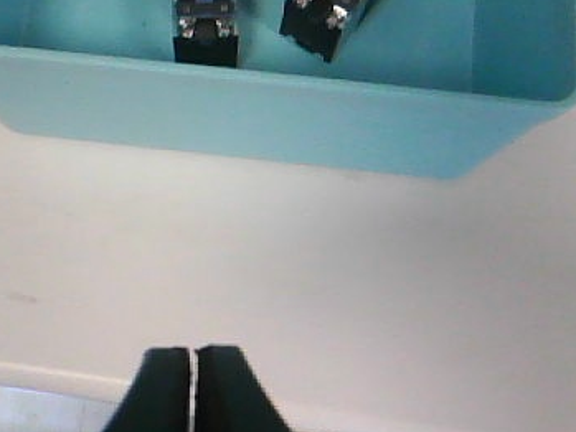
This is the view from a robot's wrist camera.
Which is the more distant of the point at (x=37, y=422) and the point at (x=296, y=409)? Return JSON. Answer: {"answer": "point at (x=37, y=422)"}
What's the range from the camera to the point at (x=235, y=366), in inches? Return JSON. Answer: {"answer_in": 4.1}
How far away from the viewer does the point at (x=443, y=353) sit, in inches? Return JSON. Answer: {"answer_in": 14.6}
Based on this photo, what's the distance between the point at (x=443, y=353) and the point at (x=466, y=173), in inches? Return JSON. Answer: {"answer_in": 3.2}
what is distance of the point at (x=466, y=173) to the camera
Report lengths in inches. Return JSON. Answer: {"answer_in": 14.9}
What's the 3D distance the point at (x=268, y=45) to the point at (x=296, y=409), in inches? Return JSON. Answer: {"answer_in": 6.9}
